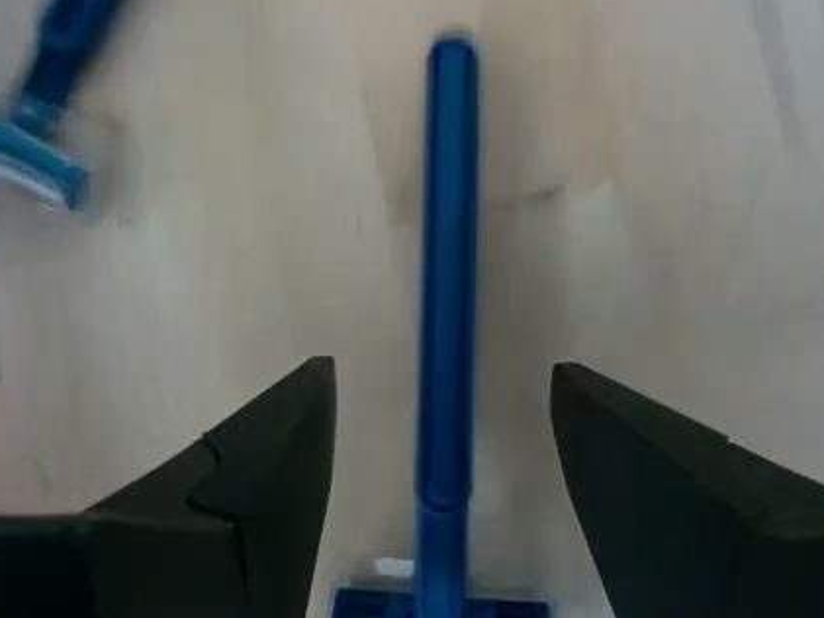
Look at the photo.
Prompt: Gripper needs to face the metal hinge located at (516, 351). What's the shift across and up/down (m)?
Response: No metal hinge visible.

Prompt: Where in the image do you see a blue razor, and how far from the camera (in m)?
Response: (453, 290), 0.109 meters

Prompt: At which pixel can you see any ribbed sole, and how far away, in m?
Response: Not in frame.

